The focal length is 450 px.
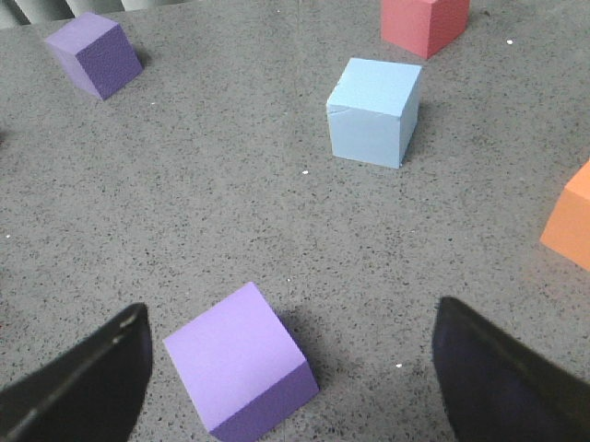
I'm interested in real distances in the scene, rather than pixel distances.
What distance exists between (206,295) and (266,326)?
0.10 meters

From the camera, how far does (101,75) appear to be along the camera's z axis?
489 mm

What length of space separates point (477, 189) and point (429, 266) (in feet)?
0.27

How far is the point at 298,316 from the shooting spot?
1.050ft

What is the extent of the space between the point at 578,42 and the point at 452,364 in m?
0.46

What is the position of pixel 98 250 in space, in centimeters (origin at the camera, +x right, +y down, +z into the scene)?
(-16.2, 3.4, 38.2)

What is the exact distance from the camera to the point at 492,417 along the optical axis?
88 mm

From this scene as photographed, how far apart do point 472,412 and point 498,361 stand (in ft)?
0.06

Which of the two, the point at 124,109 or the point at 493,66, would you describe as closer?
the point at 493,66

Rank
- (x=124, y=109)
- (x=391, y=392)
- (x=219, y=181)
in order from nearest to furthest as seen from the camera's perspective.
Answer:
(x=391, y=392) < (x=219, y=181) < (x=124, y=109)

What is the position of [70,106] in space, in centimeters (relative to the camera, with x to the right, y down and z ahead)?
(-24.7, -11.6, 50.9)

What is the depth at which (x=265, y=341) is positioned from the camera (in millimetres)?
251

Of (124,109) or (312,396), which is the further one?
(124,109)

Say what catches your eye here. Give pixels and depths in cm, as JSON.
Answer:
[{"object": "light purple cube", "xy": [242, 372], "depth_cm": 24.3}]

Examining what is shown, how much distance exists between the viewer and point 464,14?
1.501ft

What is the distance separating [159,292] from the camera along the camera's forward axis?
1.147 ft

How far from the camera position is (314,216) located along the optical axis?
0.37 m

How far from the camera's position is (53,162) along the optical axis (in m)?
0.46
